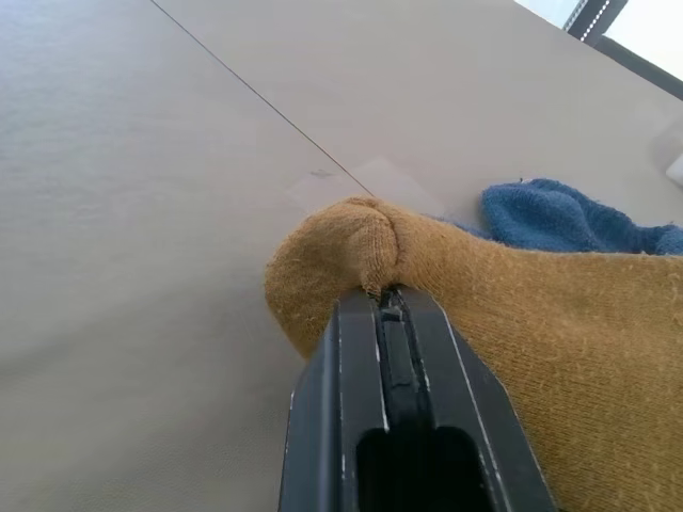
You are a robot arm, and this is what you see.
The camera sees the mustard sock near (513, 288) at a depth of 10.8 cm.
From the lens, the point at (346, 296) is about 9.3 cm away.
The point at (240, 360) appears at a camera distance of 12.0 cm.
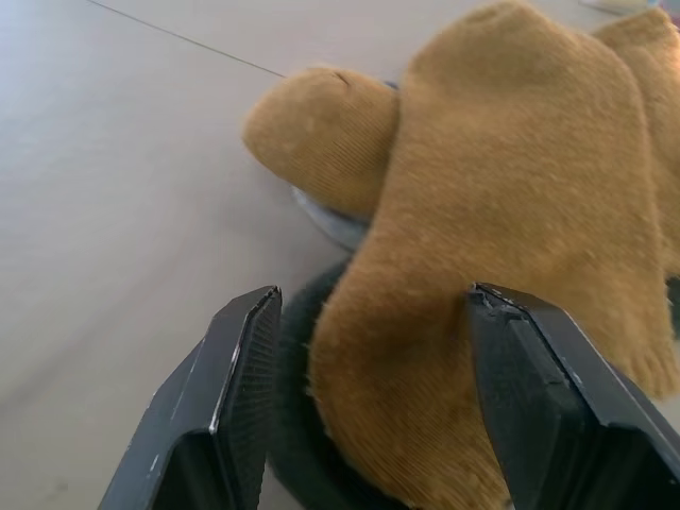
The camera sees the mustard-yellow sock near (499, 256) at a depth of 10.0 cm.
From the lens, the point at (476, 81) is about 13.0 cm away.
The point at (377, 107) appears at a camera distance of 13.3 cm.
